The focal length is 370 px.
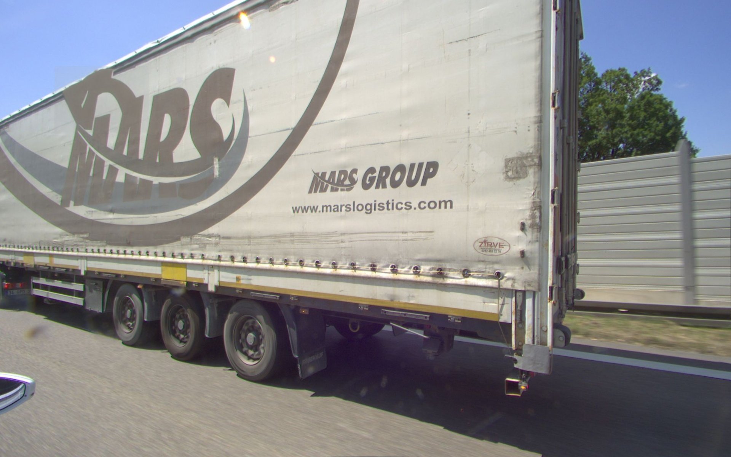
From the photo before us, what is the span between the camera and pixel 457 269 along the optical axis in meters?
2.71

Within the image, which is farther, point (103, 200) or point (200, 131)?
point (103, 200)

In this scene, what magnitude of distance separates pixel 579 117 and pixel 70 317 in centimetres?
903

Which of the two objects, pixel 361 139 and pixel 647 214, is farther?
pixel 647 214

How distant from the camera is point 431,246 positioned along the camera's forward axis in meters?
2.84

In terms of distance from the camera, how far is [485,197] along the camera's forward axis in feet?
8.64

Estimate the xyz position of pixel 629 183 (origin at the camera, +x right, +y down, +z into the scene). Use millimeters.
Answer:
(5173, -973, 7337)

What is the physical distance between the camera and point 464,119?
270 centimetres

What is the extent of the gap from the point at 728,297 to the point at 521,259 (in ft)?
22.5

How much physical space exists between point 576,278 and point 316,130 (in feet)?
7.78

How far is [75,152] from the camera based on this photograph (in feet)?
20.4

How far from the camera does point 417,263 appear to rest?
288cm

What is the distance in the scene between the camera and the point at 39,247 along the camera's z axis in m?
7.06

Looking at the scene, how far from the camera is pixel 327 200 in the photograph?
335 cm

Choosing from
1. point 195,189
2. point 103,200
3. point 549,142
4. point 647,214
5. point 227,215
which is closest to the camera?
point 549,142

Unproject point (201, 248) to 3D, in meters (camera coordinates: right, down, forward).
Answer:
(-1.92, 0.15, 4.35)

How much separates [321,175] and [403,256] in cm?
108

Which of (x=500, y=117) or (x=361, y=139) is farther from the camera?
(x=361, y=139)

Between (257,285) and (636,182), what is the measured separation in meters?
7.40

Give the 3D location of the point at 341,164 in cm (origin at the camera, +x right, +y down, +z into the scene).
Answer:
(-21, -60, 327)

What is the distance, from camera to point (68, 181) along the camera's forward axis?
20.9 feet

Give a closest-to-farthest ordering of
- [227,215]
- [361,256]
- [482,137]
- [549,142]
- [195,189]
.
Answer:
[549,142] → [482,137] → [361,256] → [227,215] → [195,189]

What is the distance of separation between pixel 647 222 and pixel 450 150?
6592 mm
